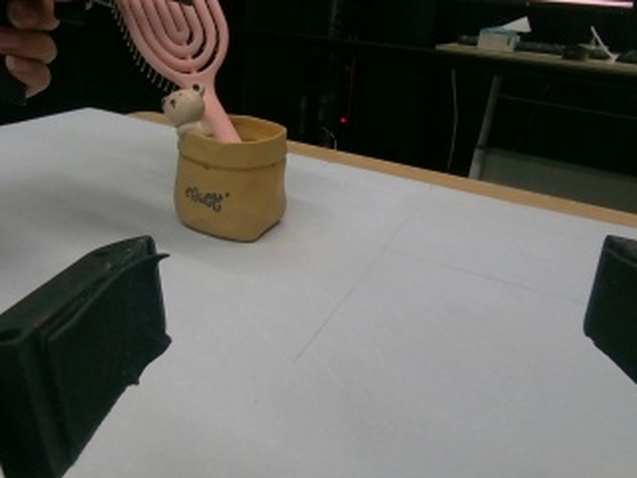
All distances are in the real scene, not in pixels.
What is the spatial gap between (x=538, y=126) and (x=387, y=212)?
139.0 centimetres

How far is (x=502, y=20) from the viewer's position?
1442mm

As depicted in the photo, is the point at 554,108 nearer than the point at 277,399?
No

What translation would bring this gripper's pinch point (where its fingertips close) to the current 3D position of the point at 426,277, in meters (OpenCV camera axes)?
(0.060, 0.018, 0.180)

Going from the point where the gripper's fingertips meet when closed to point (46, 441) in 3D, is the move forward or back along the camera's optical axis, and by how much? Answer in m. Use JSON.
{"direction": "back", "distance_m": 0.055}

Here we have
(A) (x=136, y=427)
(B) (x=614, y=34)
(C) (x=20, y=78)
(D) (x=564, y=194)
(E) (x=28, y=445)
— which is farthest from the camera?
(D) (x=564, y=194)

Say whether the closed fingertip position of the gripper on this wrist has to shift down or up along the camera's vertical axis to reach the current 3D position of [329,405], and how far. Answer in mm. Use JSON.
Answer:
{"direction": "down", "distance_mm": 68}

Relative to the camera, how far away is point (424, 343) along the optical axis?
0.23m

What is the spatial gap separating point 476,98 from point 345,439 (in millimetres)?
1618

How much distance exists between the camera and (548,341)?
0.783 ft

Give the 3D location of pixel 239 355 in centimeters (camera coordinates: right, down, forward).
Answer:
(-4.0, 6.0, 22.3)

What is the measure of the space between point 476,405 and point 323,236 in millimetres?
174

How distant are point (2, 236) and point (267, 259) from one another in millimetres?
191

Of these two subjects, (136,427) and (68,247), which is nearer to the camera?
(136,427)

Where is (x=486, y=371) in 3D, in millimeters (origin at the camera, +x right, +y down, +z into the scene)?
(87, 68, 218)

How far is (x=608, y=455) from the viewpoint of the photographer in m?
0.18

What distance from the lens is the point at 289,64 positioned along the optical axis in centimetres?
166.4

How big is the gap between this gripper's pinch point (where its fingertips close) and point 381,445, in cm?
10.5

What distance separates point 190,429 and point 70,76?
138.4 cm

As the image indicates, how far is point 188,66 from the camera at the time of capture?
31.6 cm

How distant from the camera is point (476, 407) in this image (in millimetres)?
198

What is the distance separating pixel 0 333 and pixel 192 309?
0.20 metres

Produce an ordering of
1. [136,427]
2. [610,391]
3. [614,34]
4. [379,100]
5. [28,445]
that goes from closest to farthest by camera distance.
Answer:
[28,445]
[136,427]
[610,391]
[614,34]
[379,100]

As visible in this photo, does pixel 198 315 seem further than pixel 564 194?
No

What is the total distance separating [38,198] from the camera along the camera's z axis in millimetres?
373

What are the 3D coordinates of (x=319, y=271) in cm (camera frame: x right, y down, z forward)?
(0.1, 2.2, 29.3)

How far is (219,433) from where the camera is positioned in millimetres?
183
